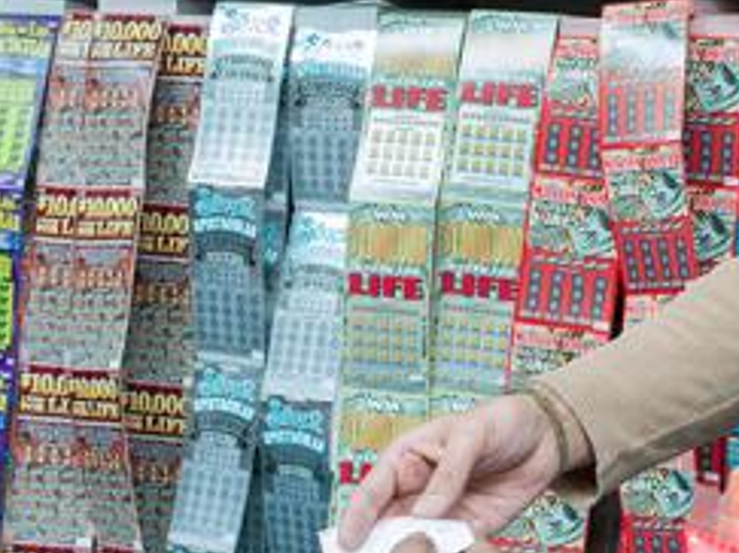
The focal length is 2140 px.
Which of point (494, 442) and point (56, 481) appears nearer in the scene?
point (494, 442)

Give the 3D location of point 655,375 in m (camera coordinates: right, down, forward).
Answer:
(0.31, 0.11, 2.35)

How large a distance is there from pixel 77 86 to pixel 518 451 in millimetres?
2654

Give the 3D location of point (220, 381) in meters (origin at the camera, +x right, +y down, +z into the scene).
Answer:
(-0.31, 0.22, 4.50)

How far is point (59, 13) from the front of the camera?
482 cm

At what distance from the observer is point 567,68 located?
4.18 metres

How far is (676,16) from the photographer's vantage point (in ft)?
13.2

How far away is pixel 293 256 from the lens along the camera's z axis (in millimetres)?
4443

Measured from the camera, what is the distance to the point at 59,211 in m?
4.66

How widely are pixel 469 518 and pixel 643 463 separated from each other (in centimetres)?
26

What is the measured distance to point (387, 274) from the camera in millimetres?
4277

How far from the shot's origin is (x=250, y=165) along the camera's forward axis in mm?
4449

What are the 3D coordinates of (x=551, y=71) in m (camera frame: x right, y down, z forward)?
(0.36, -0.40, 4.20)

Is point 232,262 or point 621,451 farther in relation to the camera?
point 232,262

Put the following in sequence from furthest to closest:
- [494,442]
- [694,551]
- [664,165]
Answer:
[664,165] → [494,442] → [694,551]

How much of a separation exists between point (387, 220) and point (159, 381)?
2.45ft

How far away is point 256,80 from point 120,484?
36.5 inches

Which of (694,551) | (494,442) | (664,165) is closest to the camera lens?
(694,551)

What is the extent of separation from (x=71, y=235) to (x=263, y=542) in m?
0.78

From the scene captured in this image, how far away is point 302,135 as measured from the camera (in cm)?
447

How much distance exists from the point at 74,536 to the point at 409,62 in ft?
4.21

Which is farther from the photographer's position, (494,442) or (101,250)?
(101,250)

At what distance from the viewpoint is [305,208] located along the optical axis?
4.47 m
